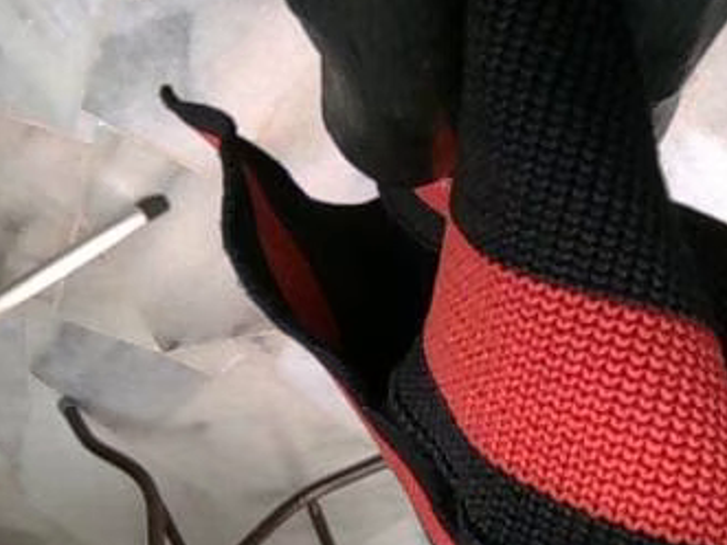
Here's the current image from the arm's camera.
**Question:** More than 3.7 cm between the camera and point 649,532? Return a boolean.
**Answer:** True

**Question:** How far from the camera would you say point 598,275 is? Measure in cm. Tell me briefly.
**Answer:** Its depth is about 5.9 cm.

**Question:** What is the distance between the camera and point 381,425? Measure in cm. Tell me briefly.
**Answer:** Roughly 8.7 cm.

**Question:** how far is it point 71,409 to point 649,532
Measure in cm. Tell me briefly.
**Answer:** Approximately 130.6 cm.

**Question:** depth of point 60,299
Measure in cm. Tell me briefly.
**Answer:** Depth: 119.2 cm.

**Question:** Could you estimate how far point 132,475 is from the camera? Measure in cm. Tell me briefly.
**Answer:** It's about 115.3 cm away.

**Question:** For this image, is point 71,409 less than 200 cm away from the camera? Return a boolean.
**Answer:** True

